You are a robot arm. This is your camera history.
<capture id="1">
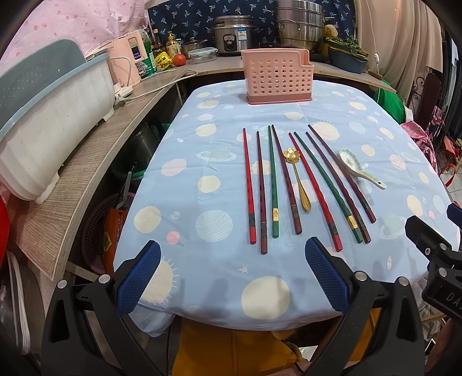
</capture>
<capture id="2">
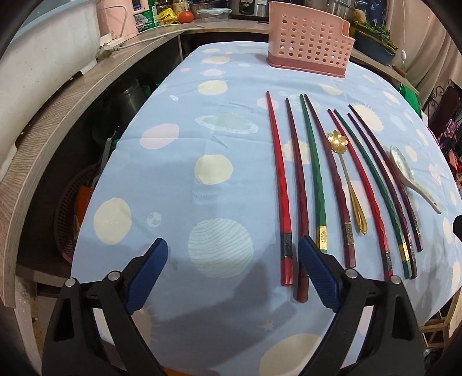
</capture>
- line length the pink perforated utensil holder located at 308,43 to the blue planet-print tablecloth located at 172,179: 0.345m
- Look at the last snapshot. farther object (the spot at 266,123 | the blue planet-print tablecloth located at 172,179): the spot at 266,123
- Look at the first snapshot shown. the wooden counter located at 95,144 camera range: 0.288m
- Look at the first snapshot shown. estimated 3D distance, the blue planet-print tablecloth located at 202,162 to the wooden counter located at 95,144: 0.243m
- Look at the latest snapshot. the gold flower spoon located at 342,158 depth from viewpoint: 0.167m
